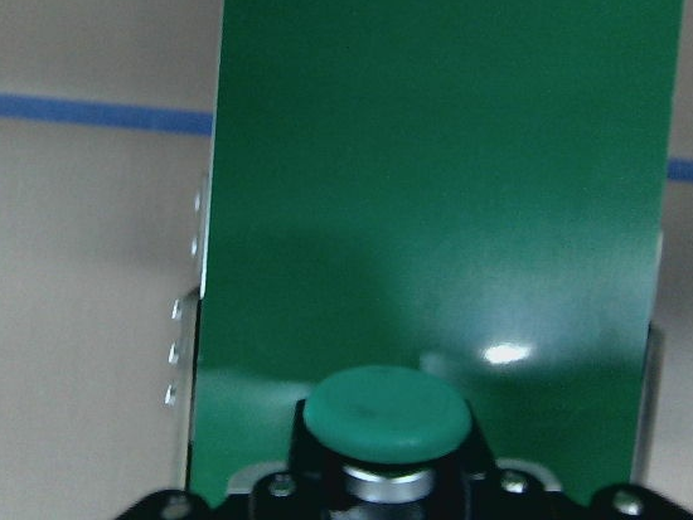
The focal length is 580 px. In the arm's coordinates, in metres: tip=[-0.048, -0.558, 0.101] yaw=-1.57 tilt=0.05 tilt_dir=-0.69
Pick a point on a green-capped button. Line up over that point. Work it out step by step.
Green-capped button: at (388, 411)
Where the gripper would land: (387, 429)
Error right in the picture ≈ -0.002 m
Error up in the picture ≈ 0.012 m
Picture right, in the arm's axes = (cos(yaw), sin(yaw)) = (cos(-1.57), sin(-1.57)) = (0.001, -1.000)
Picture up, in the arm's axes = (-sin(yaw), cos(yaw)) = (1.000, 0.001)
Move = error right × picture right + error up × picture up = -0.002 × (0.001, -1.000) + 0.012 × (1.000, 0.001) = (0.012, 0.002) m
New position = tip + move = (-0.048, -0.558) + (0.012, 0.002) = (-0.036, -0.556) m
Length of the move = √(0.012² + 0.002²) = 0.012 m
Lined up to begin with (within 0.02 m)? 0.012 < 0.02, so yes
